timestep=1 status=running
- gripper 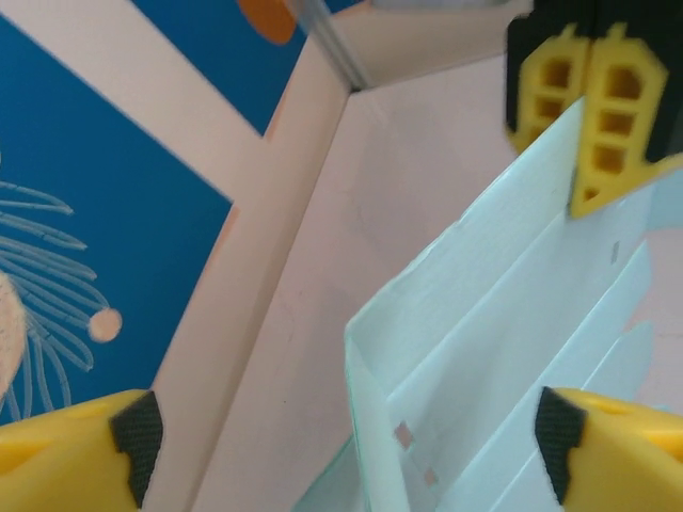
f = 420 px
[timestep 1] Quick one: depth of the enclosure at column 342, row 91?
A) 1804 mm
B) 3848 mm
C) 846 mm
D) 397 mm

C

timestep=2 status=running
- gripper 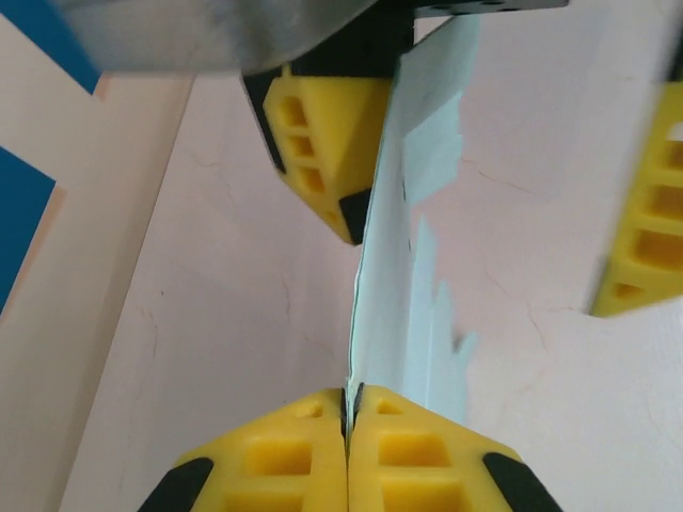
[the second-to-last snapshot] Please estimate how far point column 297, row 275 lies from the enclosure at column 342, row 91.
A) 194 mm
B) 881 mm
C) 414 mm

C

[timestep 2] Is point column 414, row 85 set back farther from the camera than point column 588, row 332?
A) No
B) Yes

A

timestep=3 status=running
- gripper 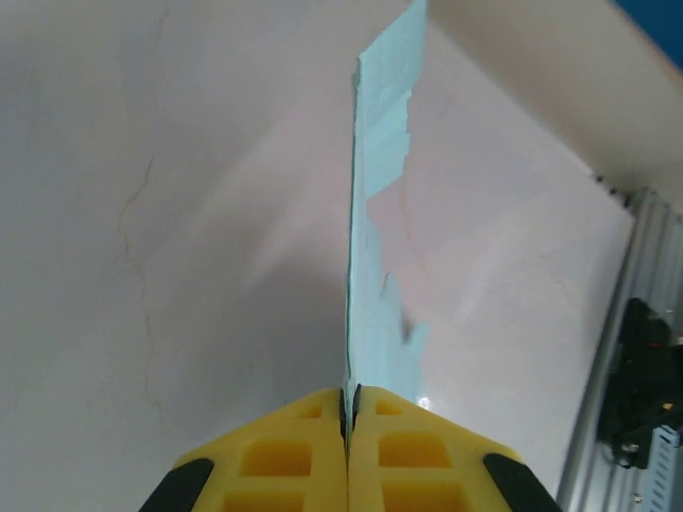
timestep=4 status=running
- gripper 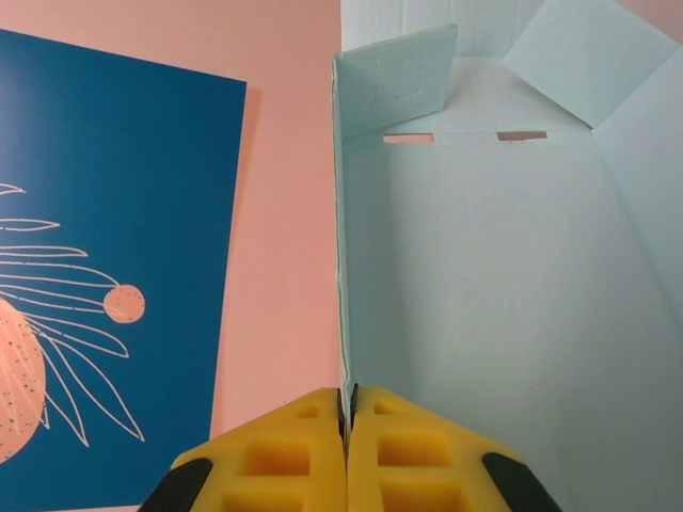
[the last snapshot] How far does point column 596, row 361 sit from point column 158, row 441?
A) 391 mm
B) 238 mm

A

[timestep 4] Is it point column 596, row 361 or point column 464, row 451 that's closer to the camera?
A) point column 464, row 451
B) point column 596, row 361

A

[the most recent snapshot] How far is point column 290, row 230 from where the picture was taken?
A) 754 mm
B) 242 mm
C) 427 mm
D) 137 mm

C

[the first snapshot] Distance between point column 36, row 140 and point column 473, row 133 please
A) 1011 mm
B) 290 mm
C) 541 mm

C

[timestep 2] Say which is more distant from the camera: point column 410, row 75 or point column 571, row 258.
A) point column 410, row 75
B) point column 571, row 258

B

